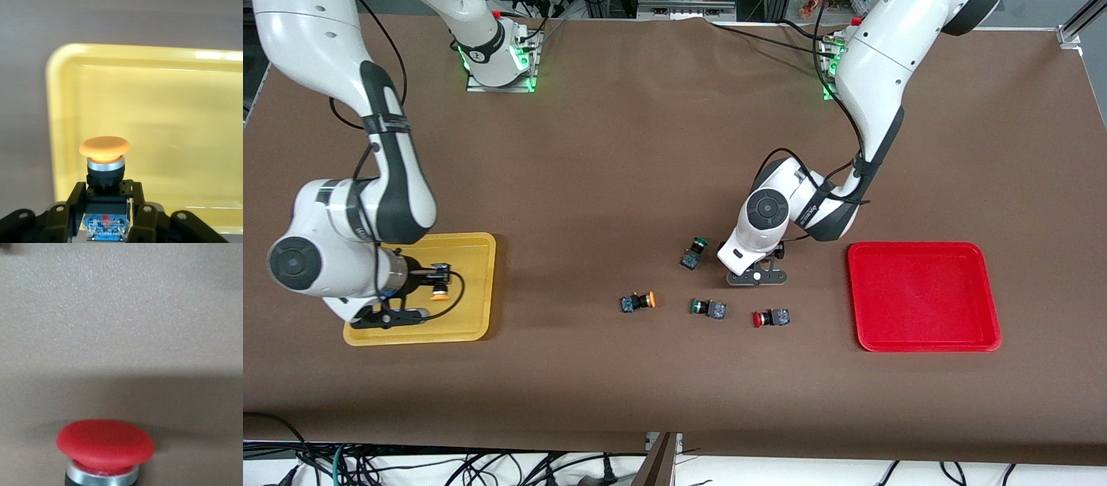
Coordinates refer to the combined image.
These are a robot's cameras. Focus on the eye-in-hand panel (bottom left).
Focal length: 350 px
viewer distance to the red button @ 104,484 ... 13 cm
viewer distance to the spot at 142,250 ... 15 cm
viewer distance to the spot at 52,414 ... 16 cm
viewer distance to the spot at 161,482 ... 16 cm
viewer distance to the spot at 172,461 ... 15 cm
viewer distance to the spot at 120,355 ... 15 cm
